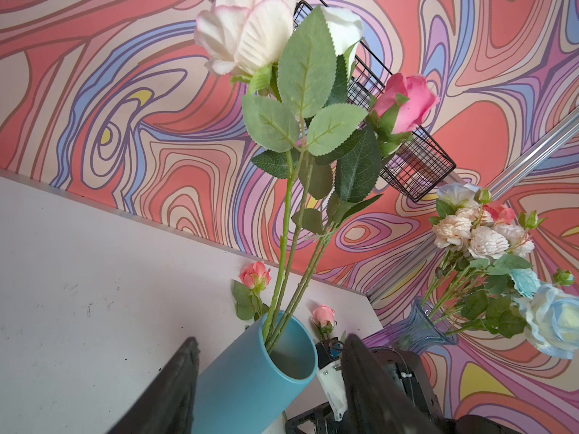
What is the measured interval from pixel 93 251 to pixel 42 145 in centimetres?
21.6

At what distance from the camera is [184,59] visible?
41.1 cm

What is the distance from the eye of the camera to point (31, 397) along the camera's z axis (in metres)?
0.250

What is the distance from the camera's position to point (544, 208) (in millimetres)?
681

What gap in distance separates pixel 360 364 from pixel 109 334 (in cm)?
40.2

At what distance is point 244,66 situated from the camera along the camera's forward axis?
0.587 ft

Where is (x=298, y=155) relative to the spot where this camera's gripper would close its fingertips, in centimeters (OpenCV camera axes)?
(1.6, -10.2, 13.0)

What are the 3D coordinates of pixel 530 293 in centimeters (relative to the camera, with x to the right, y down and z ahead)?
(46.1, 13.9, 51.3)

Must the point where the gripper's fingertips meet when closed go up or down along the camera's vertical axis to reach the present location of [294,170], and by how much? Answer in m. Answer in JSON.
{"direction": "up", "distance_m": 0.090}

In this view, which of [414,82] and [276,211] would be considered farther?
[276,211]

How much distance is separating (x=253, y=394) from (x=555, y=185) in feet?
2.864

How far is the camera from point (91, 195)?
19.18 inches

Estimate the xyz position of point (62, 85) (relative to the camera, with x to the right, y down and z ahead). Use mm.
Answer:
(-389, -211, 378)

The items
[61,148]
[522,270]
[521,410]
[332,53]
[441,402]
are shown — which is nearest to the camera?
[332,53]

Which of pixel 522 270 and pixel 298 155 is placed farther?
pixel 522 270

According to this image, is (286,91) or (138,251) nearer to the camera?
(286,91)

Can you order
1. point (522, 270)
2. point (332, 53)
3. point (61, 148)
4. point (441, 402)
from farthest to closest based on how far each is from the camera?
point (441, 402) → point (522, 270) → point (61, 148) → point (332, 53)

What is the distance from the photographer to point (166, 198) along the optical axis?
1.770 feet

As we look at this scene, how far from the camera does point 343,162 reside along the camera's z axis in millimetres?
248

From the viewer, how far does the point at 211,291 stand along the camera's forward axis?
50.2 centimetres

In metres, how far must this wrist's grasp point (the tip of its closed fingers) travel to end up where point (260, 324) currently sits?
0.158

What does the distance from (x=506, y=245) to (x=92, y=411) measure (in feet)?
2.253

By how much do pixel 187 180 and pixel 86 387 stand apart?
37.2 cm

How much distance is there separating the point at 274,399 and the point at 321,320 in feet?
1.325

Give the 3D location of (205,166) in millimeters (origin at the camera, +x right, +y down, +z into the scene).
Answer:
(-190, -106, 527)

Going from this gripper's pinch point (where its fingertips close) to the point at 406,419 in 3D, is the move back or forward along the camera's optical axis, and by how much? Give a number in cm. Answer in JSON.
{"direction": "back", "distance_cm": 3.2}

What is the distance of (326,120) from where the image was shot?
19.8cm
